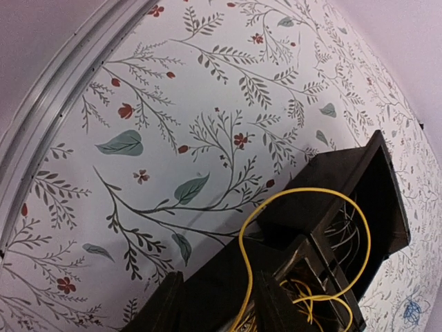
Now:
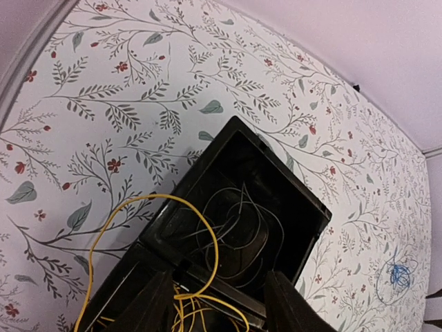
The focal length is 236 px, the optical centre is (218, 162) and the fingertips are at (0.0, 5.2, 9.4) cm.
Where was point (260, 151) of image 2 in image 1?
[389, 169]
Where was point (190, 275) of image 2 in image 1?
[333, 277]
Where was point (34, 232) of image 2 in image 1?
[128, 195]
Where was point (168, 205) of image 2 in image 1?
[337, 204]
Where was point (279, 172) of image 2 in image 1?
[394, 192]
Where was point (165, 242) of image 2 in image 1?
[324, 240]
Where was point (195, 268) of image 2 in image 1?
[337, 271]
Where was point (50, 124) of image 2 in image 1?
[174, 71]
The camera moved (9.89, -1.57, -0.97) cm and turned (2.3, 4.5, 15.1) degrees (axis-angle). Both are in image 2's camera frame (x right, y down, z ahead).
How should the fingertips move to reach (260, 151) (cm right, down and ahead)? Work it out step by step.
Match in image 1: (389, 169)
Lens distortion: too large to triangulate
Estimated depth ≈ 19.1 cm
Right of the camera = (x - centre x) × depth / focal length = (260 - 218) × 19.1 / 236 = 3.4 cm
Down from the camera = (y - centre y) × depth / focal length = (151 - 162) × 19.1 / 236 = -0.9 cm
Offset = (right, down, depth) - fingertips = (3.4, -0.9, 19.1) - (0.0, 5.2, 9.4) = (3.4, -6.1, 9.7) cm
Between the fingers? no
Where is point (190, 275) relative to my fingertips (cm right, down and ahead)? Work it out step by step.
Match in image 1: (333, 277)
Lens distortion: too large to triangulate
Estimated depth ≈ 14.2 cm
Right of the camera ≈ -1.8 cm
Down from the camera ≈ 7.4 cm
Offset = (right, down, depth) - fingertips = (-1.8, 7.4, 14.2) - (0.0, 5.2, 9.4) = (-1.8, 2.2, 4.8) cm
Between the fingers? no
